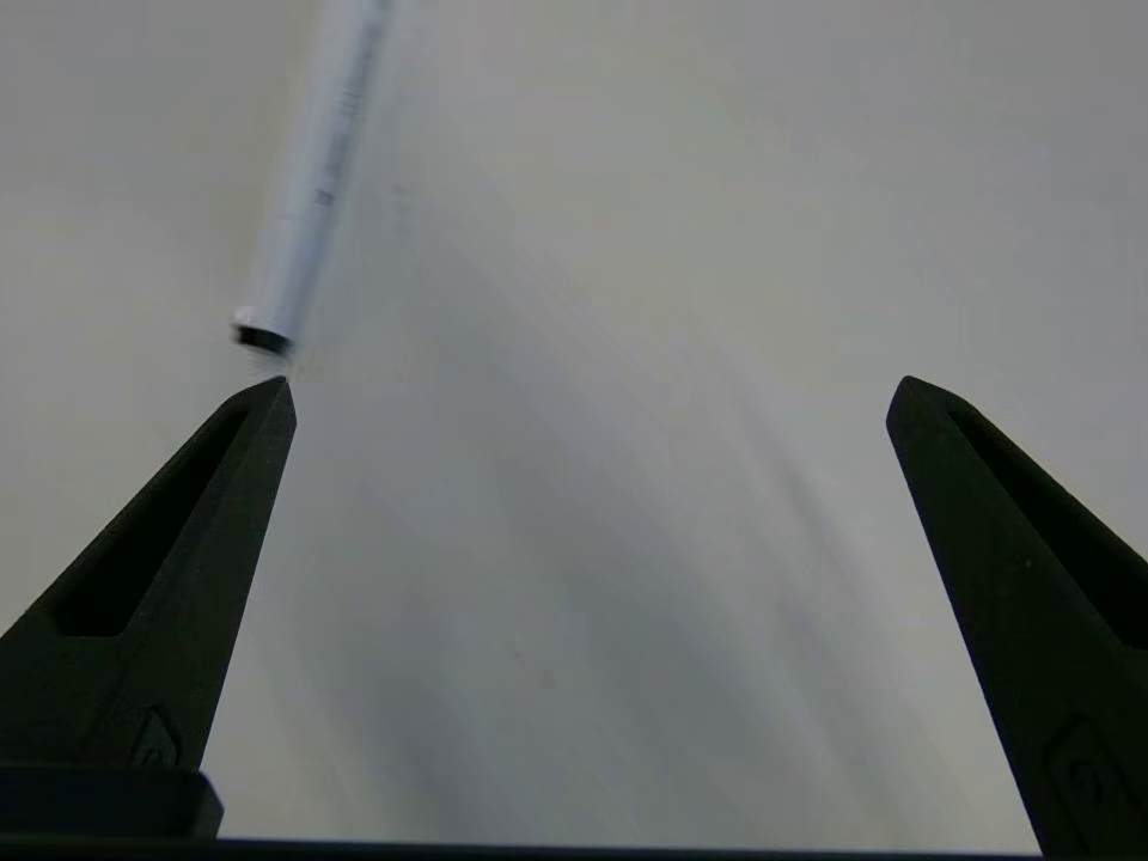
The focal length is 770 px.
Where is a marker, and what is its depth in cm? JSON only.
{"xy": [312, 203], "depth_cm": 23.5}
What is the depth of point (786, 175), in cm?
23.1
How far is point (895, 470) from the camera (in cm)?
20.9
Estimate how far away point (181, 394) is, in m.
0.228
